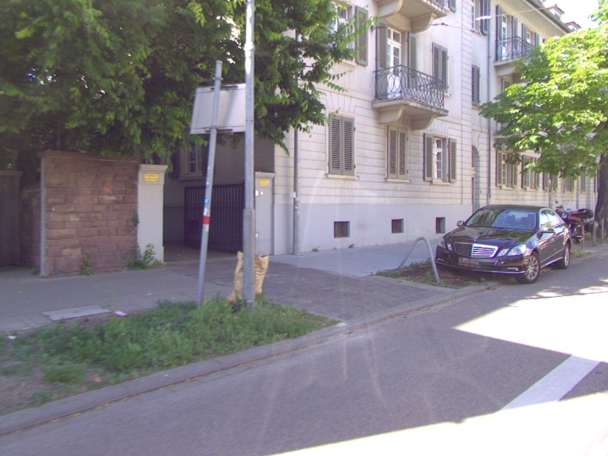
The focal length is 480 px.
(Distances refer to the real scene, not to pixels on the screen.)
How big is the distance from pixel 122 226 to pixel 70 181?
130cm

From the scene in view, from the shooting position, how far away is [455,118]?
1937 cm

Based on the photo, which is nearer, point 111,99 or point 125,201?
point 111,99

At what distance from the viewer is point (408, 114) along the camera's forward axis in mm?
16787

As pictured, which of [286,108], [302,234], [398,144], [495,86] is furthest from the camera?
[495,86]

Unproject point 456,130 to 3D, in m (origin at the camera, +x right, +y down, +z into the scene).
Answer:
(5.93, -3.73, 19.45)

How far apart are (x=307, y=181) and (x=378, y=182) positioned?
3349mm

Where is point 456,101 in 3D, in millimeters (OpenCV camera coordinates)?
(5942, -4818, 19417)

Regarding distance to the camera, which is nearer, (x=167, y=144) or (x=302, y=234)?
(x=167, y=144)

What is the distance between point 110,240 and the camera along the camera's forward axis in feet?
29.4

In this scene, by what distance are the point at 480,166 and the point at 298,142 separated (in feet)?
41.0

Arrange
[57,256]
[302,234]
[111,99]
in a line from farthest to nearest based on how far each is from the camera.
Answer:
[302,234] → [57,256] → [111,99]

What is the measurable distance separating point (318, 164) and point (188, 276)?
5822 mm

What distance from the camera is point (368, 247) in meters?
14.5

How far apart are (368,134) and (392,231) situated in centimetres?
319

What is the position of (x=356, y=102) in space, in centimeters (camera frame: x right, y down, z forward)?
(159, -367, 1467)

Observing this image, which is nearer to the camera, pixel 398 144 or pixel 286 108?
pixel 286 108

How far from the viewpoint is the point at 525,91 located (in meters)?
15.4

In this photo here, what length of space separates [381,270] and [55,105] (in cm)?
682

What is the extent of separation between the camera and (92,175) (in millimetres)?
8629

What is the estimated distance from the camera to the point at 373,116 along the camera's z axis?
15.3 meters

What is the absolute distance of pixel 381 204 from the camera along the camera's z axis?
1568cm

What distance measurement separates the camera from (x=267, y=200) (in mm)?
12067
